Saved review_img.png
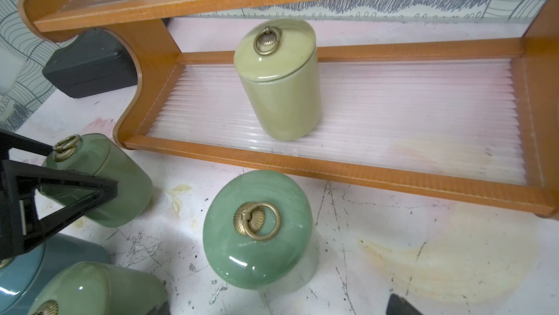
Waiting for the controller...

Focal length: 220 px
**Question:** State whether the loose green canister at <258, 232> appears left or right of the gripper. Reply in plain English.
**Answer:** From what I can see, left.

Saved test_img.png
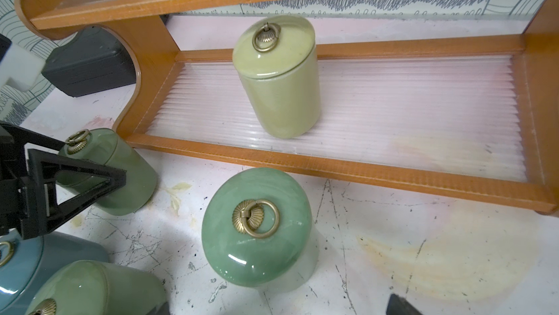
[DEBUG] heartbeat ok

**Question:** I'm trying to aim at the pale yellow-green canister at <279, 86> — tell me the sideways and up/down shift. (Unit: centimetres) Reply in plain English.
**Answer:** Move 0.0 centimeters right and 7.2 centimeters up to align with the pale yellow-green canister at <279, 86>.

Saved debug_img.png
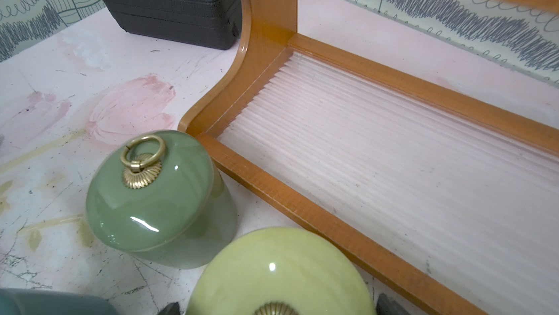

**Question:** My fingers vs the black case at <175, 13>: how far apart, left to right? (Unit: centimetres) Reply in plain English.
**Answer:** From here, 13.1 centimeters left.

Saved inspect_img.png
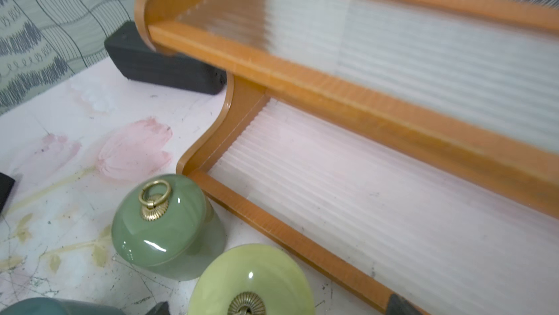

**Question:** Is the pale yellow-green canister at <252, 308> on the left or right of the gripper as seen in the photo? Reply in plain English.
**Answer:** Left.

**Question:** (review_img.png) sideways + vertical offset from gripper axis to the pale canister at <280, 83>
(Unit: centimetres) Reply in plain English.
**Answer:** Shift it 0.0 centimeters right and 7.4 centimeters up.

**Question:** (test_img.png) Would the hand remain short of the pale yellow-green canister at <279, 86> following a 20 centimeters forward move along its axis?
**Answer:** No.

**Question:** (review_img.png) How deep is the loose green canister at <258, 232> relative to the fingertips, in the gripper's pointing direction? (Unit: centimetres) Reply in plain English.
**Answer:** Roughly 5.2 centimeters.

